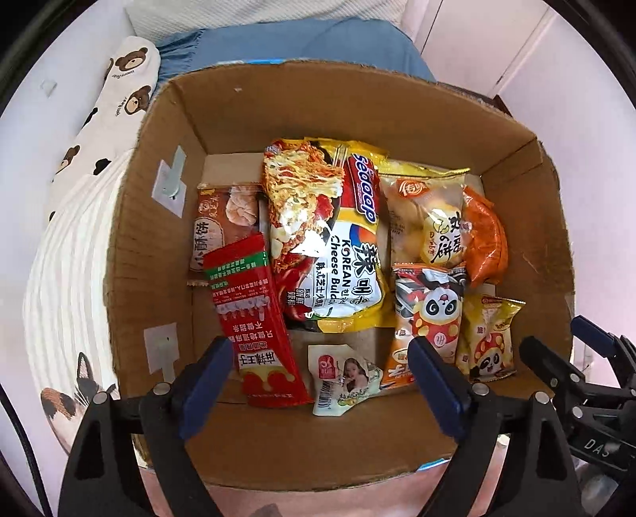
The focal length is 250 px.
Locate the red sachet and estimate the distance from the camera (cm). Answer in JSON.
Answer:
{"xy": [254, 323], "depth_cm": 16.3}

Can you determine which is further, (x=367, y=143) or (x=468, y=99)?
(x=367, y=143)

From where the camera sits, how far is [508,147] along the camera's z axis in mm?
168

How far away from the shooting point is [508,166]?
18.5 cm

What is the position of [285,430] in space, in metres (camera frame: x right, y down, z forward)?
(-0.023, 0.114, 0.143)

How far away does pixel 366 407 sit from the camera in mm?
175

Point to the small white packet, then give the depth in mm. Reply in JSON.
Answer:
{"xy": [345, 378], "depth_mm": 164}

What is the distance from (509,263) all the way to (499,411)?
0.211m

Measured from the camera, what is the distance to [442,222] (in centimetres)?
15.9

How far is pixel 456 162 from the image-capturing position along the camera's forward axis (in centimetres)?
21.1

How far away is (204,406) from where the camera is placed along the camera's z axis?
0.074 m

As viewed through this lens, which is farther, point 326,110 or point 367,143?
point 367,143

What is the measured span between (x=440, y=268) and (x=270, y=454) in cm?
17.9

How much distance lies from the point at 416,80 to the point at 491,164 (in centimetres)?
14.9

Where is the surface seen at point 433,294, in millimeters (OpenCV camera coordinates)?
(87, 21, 172)

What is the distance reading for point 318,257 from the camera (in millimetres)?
166

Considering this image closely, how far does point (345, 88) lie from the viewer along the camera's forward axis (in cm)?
13.4

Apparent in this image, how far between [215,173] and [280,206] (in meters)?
0.087
